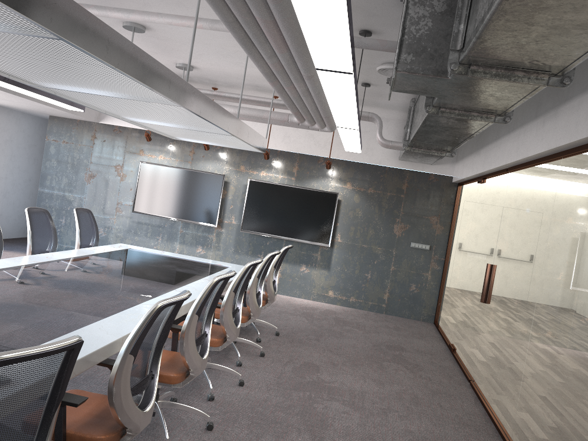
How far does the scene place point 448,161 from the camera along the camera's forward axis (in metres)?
8.89

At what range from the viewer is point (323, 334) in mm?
6993

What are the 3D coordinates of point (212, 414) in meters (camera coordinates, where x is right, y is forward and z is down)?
(-0.62, 4.01, 1.48)

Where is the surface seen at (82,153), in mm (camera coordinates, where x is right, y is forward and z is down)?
(-3962, 9804, -1253)

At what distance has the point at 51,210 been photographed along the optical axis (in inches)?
390

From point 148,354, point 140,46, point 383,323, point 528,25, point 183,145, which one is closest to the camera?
point 528,25

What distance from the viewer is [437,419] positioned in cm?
464

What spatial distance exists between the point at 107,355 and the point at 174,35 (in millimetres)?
4197

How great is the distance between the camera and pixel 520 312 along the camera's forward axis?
459 centimetres

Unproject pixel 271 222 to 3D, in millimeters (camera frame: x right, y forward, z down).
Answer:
(-394, 9203, 36)

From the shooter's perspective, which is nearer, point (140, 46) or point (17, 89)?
point (17, 89)

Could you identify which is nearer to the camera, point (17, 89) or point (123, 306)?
point (123, 306)

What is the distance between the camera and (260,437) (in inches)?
148

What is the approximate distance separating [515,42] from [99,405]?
2871mm

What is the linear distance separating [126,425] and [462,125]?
12.9 ft

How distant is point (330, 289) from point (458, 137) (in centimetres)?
425

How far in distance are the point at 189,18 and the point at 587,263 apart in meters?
3.78

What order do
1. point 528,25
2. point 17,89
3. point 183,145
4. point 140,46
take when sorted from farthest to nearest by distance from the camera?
1. point 183,145
2. point 140,46
3. point 17,89
4. point 528,25

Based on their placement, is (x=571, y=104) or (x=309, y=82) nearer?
(x=571, y=104)

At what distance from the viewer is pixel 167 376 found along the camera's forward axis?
3.41m

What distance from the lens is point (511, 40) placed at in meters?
2.59

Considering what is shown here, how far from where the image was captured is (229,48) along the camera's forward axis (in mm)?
6138

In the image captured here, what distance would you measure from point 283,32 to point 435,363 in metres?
4.63
